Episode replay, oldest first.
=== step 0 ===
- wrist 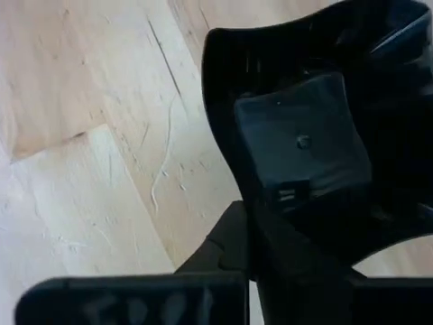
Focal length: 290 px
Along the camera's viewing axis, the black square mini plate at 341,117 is 13.1cm out.
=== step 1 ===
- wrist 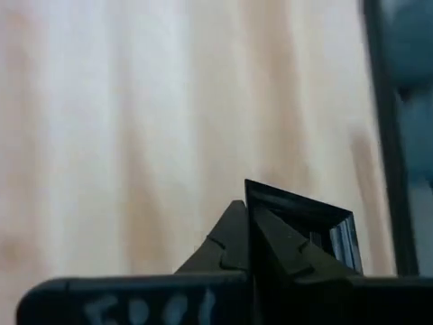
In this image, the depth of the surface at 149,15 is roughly 19.2cm.
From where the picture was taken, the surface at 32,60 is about 17.6cm away.
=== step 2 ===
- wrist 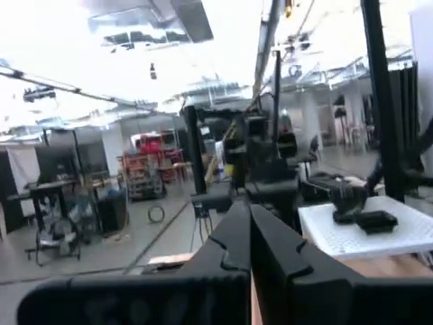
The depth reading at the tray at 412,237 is 46.2cm.
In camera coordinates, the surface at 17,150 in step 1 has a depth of 17.0cm.
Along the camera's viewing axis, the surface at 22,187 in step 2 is 418.3cm out.
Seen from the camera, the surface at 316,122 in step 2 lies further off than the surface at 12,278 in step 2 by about 84.0cm.
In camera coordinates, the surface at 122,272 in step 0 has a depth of 13.0cm.
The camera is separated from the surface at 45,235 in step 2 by 352.5cm.
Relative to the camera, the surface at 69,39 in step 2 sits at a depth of 309.8cm.
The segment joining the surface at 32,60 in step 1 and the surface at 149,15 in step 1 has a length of 7.7cm.
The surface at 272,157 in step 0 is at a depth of 12.7cm.
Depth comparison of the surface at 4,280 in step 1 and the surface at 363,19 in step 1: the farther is the surface at 363,19 in step 1.
